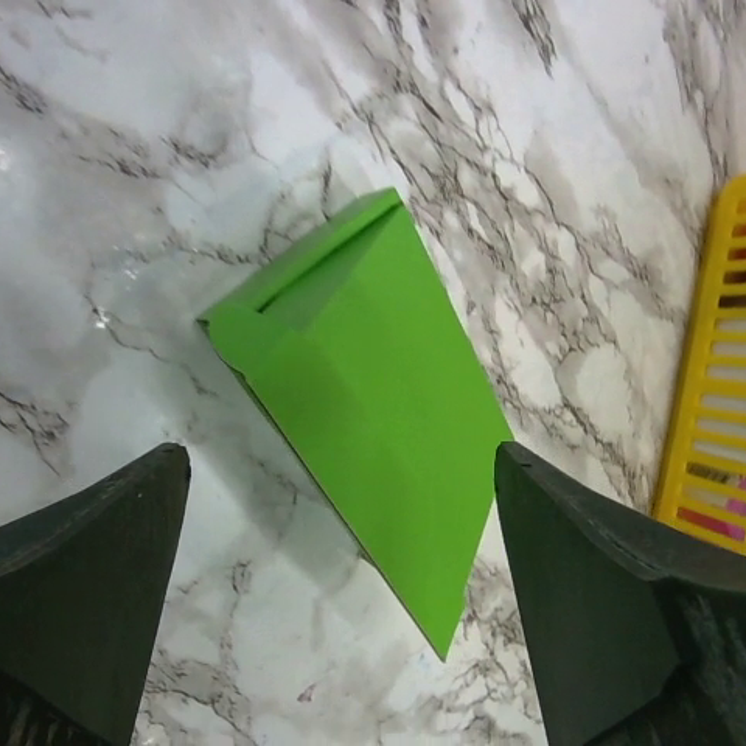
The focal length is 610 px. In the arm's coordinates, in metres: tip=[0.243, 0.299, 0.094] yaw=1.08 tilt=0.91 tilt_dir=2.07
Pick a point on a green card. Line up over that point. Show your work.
Green card: at (344, 334)
Where the gripper would land: (307, 444)
Offset right in the picture ≈ 0.022 m
Offset up in the picture ≈ 0.027 m
Picture right, in the arm's axes = (cos(yaw), sin(yaw)) = (cos(1.08), sin(1.08)) = (0.471, 0.882)
Picture up, in the arm's axes = (-sin(yaw), cos(yaw)) = (-0.882, 0.471)
Move = offset right × picture right + offset up × picture up = 0.022 × (0.471, 0.882) + 0.027 × (-0.882, 0.471) = (-0.013, 0.032) m
Goal = tip + move = (0.243, 0.299) + (-0.013, 0.032) = (0.230, 0.331) m
Length of the move = √((-0.013)² + 0.032²) = 0.035 m
Already lined up (within 0.02 m)? 0.035 ≥ 0.02, so no
